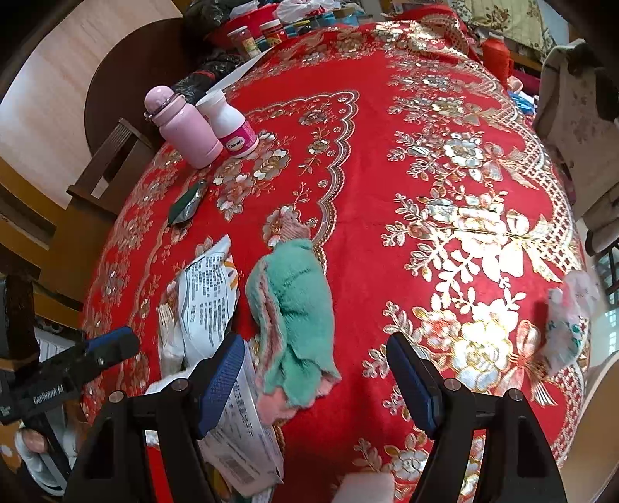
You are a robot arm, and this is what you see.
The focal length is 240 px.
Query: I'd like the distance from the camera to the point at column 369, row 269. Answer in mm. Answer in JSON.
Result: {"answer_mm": 185}
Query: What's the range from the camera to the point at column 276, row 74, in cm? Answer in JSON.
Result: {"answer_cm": 45.5}
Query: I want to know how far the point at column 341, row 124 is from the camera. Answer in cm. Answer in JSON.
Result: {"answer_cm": 27.0}
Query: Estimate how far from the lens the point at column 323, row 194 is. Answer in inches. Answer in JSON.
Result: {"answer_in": 9.0}
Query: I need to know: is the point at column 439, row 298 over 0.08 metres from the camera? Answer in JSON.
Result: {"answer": true}
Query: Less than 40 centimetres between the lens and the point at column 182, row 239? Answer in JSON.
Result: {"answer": true}
